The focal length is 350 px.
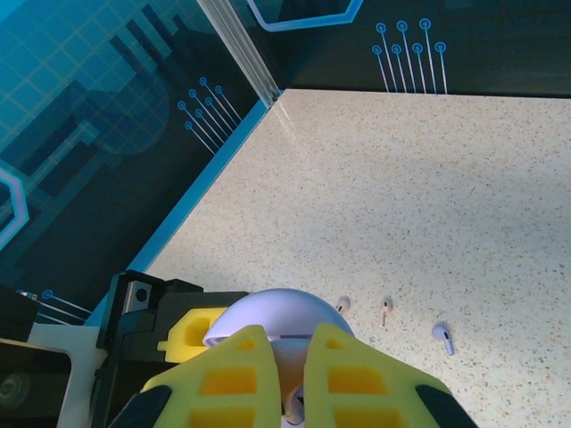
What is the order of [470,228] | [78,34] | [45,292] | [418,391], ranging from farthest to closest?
[45,292]
[78,34]
[470,228]
[418,391]

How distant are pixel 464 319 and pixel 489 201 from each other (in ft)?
0.535

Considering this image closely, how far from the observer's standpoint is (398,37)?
0.557 meters

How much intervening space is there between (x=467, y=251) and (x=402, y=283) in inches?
3.45

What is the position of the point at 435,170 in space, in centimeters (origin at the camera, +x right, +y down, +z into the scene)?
(22.0, -6.9, 51.3)

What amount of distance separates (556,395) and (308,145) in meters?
0.512

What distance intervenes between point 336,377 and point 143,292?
116 mm

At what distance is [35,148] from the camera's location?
1.872 feet

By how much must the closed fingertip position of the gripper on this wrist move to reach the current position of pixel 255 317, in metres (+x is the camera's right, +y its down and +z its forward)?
(-0.010, -0.006, 0.006)

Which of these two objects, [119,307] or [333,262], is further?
[333,262]

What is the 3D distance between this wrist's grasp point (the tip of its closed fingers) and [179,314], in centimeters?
5.6

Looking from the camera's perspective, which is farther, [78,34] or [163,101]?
[163,101]

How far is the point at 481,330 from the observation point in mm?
374

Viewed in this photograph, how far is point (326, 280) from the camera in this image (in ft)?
1.623

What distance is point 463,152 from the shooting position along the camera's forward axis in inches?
20.05

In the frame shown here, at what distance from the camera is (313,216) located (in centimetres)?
57.1

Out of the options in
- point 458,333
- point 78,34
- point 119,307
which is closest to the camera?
point 119,307

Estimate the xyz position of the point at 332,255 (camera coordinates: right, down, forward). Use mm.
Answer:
(67, 55, 513)

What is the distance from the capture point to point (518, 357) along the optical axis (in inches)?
13.63

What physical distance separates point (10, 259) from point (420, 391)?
0.720 meters

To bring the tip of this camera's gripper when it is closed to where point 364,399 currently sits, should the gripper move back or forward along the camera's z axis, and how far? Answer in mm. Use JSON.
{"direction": "back", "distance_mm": 34}

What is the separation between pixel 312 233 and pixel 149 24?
0.495 meters

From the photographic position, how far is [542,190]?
1.399ft

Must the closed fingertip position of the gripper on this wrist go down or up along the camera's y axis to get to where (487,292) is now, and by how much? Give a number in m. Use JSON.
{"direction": "down", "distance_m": 0.051}

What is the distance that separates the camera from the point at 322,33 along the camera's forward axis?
2.102ft

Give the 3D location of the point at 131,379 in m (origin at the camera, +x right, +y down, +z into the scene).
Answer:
(-0.062, 0.064, 0.137)
